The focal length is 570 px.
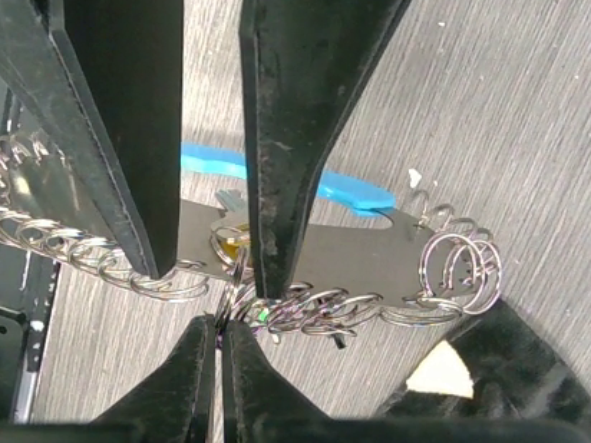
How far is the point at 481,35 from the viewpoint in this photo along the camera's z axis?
32.0cm

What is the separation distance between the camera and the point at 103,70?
81mm

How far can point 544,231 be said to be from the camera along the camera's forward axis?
35.0 centimetres

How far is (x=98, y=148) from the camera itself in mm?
87

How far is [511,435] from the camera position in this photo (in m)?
0.035

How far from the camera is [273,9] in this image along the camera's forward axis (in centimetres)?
6.6

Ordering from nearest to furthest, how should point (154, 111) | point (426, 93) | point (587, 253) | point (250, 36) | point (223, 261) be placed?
1. point (250, 36)
2. point (154, 111)
3. point (223, 261)
4. point (426, 93)
5. point (587, 253)

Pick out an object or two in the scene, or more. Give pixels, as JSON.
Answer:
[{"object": "keyring", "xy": [233, 300]}]

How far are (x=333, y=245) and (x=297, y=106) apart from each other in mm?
100

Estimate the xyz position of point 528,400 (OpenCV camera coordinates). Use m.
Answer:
(0.144, 0.112, 0.361)

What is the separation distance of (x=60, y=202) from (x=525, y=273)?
289 millimetres

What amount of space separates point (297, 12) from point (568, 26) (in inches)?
11.82

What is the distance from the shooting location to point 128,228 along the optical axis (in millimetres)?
104

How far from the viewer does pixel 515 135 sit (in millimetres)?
334

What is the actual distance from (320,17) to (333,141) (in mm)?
20

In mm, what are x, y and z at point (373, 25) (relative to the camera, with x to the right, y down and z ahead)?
(9, -22, 66)

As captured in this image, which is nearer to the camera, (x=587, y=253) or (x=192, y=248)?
(x=192, y=248)

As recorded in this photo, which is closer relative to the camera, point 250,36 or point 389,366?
point 250,36
